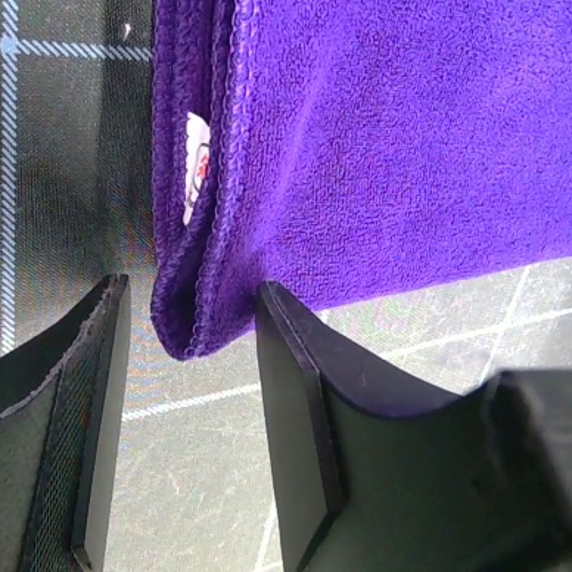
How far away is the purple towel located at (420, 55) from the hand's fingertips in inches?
3.4

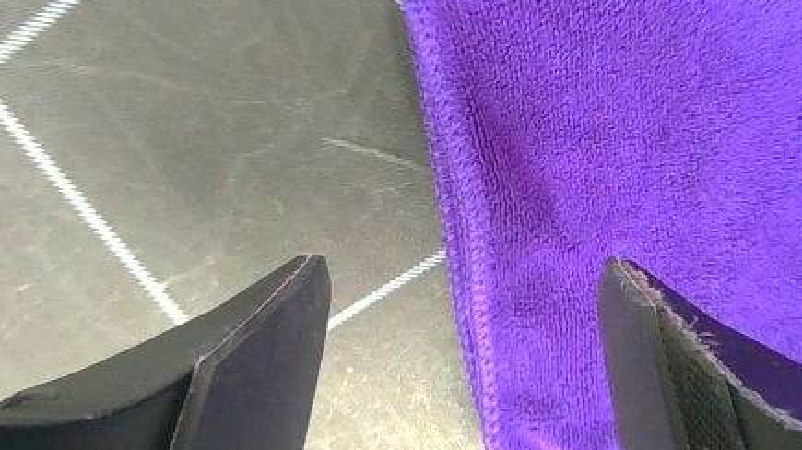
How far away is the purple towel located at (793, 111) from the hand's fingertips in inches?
4.0

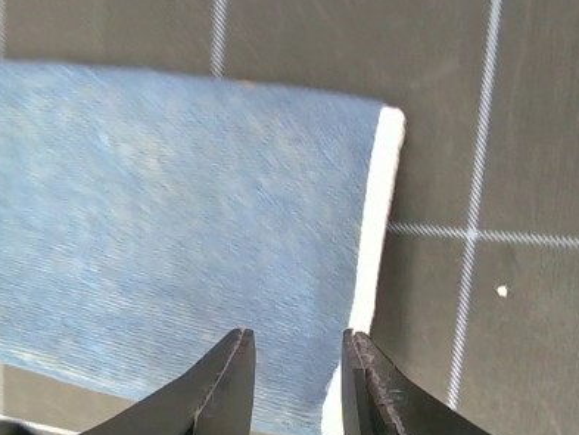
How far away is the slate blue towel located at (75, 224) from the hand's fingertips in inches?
5.1

